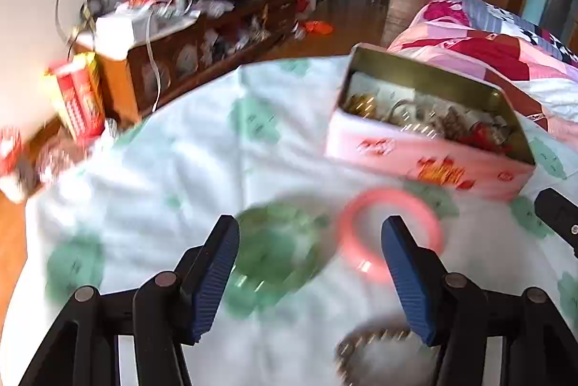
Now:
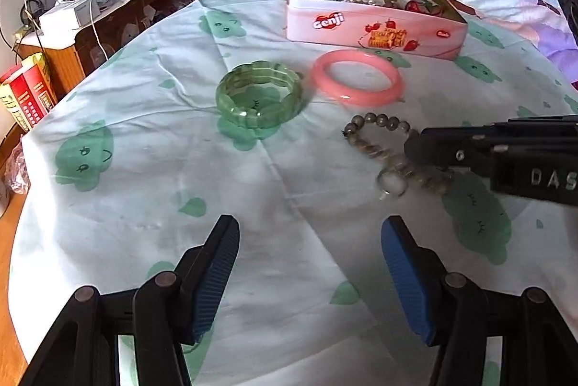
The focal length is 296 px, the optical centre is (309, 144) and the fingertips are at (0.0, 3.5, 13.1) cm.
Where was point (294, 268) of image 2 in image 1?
out of view
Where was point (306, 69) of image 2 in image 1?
[334, 214]
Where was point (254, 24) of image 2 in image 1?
[292, 125]
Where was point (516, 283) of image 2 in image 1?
out of view
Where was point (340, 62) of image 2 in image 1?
[376, 206]
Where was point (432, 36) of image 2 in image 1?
[492, 178]
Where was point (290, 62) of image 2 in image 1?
[319, 198]
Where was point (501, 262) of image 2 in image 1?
out of view
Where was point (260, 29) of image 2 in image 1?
[297, 133]
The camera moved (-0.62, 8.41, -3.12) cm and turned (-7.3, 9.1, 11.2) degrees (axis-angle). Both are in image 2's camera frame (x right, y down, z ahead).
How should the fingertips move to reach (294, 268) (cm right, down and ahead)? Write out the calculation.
Same point in image 1: out of view, so can't triangulate
Estimated depth ≈ 12.3 cm
Right of the camera ≈ -0.6 cm
Down from the camera ≈ 5.5 cm
From the fingertips = (right, down, depth) - fingertips = (-0.6, 5.5, 12.3) - (0.0, 3.5, 13.1) = (-0.6, 2.0, -0.8) cm
Between the fingers? maybe
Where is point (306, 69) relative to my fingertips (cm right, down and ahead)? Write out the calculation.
Same point in image 1: (334, 214)
Lens distortion: small
With the camera's turn undone = (334, 214) rotated by (7.3, -9.1, -11.2) degrees = (296, 174)
Parallax in y = 174 - 69 = 105 px
Pixels from centre = 174 - 144 = 30 px
Depth = (focal length × move down - pixels from centre × move ahead) / parallax = (296 × 8.41 - 30 × (-3.12)) / 105 = (2489.36 - (-93.6)) / 105 = 2582.96 / 105 = 24.6 cm
Right of the camera ≈ -0.2 cm
Down from the camera ≈ -6.4 cm
From the fingertips = (right, down, depth) - fingertips = (-0.2, -6.4, 24.6) - (0.0, 3.5, 13.1) = (-0.2, -9.9, 11.5) cm
Between the fingers? no
